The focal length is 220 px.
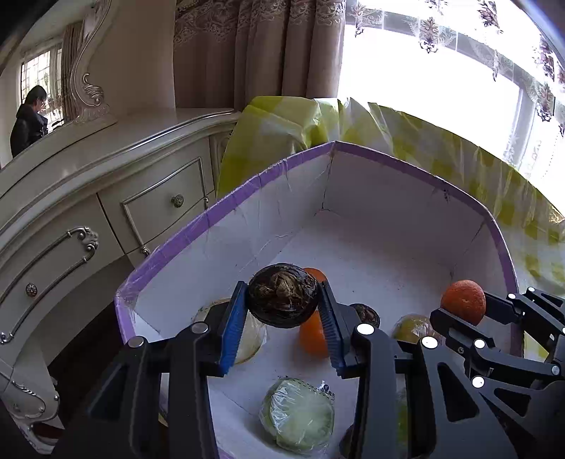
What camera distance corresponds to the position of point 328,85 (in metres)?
0.394

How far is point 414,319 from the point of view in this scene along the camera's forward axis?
7.26 inches

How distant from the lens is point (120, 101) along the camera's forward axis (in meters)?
0.479

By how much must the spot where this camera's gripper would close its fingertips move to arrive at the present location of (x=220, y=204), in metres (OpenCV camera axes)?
(-0.047, -0.057, 0.027)

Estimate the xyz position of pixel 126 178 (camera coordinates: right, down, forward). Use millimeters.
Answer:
(-268, -96, 293)

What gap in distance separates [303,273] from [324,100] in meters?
0.251

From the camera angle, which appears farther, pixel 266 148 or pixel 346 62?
pixel 346 62

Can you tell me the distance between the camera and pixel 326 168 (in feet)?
0.945

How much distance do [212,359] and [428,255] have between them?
12.89 inches

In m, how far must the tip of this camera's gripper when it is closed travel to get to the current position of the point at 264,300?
0.026

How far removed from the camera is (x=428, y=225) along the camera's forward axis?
264 mm

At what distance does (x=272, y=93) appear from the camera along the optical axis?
1.426 ft

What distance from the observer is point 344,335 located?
0.074m

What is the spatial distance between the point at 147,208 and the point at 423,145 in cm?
62.0

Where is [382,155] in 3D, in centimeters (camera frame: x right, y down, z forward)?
(13.3, -10.7, 25.9)

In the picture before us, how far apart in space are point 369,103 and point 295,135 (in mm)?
351

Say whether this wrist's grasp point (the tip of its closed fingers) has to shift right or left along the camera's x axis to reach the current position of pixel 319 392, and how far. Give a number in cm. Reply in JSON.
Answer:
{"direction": "right", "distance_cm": 2.8}

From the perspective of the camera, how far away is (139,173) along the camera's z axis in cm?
31.1

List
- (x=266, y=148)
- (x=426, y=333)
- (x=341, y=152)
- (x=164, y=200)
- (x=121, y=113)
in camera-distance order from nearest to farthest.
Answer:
(x=426, y=333) → (x=266, y=148) → (x=341, y=152) → (x=164, y=200) → (x=121, y=113)

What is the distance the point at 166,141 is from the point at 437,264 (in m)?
0.484

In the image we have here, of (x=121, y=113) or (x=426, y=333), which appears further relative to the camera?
(x=121, y=113)

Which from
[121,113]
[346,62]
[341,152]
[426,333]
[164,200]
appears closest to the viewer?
[426,333]

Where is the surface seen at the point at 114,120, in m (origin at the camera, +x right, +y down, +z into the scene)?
(-0.570, -0.384, 0.490)

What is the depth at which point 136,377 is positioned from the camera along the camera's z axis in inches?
1.83

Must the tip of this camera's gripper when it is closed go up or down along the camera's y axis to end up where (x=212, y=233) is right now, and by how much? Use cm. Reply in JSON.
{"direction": "up", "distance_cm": 3.5}

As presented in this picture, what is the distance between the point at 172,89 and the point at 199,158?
488 mm
